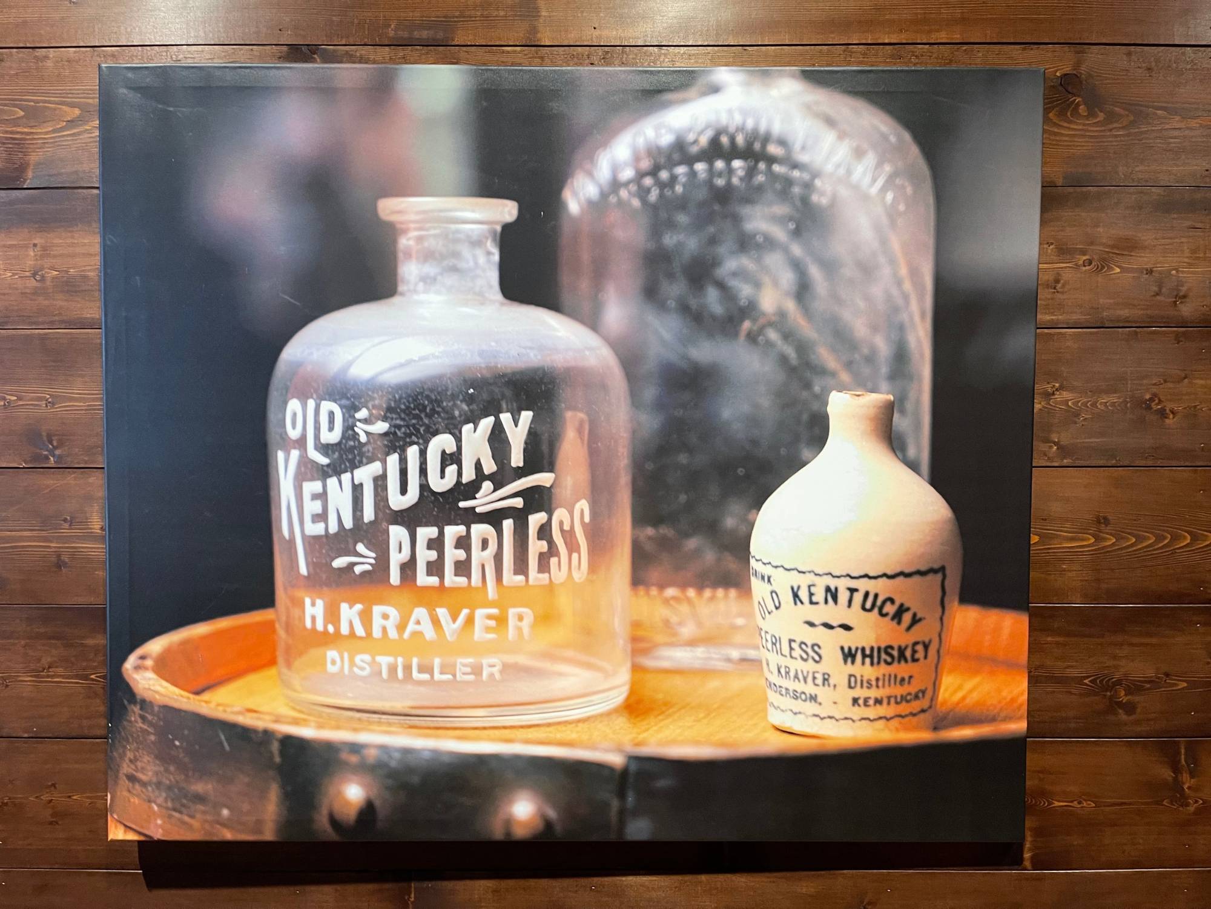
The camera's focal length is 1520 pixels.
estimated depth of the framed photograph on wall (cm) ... 147
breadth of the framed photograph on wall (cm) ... 91
